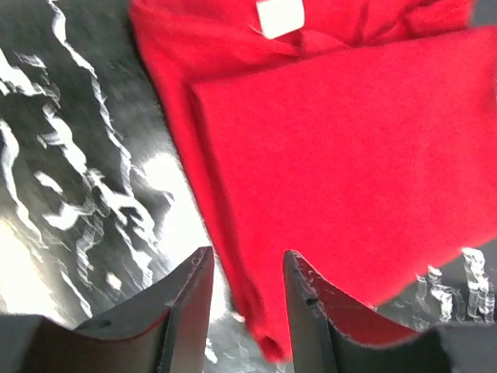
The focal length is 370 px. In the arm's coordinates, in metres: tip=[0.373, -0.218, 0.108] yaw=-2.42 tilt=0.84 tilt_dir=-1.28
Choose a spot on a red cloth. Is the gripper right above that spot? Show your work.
Red cloth: pixel (346, 153)
Spot straight below the gripper: (184, 224)
Offset right in the image ≈ 0.103 m
Offset up in the image ≈ 0.046 m
Image right, in the arm's axes = (cos(yaw), sin(yaw)) = (cos(-2.42), sin(-2.42)) = (-0.751, -0.661)
Image up, in the arm's axes = (-sin(yaw), cos(yaw)) = (0.661, -0.751)
Move = offset right * image right + offset up * image up = 0.103 * (-0.751, -0.661) + 0.046 * (0.661, -0.751) = (-0.047, -0.103) m
Goal = tip + move = (0.373, -0.218) + (-0.047, -0.103) = (0.326, -0.321) m
Distance to move = sqrt((-0.047)^2 + (-0.103)^2) = 0.113 m
Lined up (within 0.02 m)? 0.113 >= 0.02, so no
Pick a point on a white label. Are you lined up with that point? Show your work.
White label: pixel (281, 12)
Spot straight below the gripper: (184, 224)
Offset right in the image ≈ 0.057 m
Offset up in the image ≈ 0.133 m
Image right, in the arm's axes = (cos(yaw), sin(yaw)) = (cos(-2.42), sin(-2.42)) = (-0.751, -0.661)
Image up, in the arm's axes = (-sin(yaw), cos(yaw)) = (0.661, -0.751)
Move = offset right * image right + offset up * image up = 0.057 * (-0.751, -0.661) + 0.133 * (0.661, -0.751) = (0.045, -0.138) m
Goal = tip + move = (0.373, -0.218) + (0.045, -0.138) = (0.418, -0.356) m
Distance to move = sqrt(0.045^2 + (-0.138)^2) = 0.145 m
Lined up (within 0.02 m)? 0.145 >= 0.02, so no
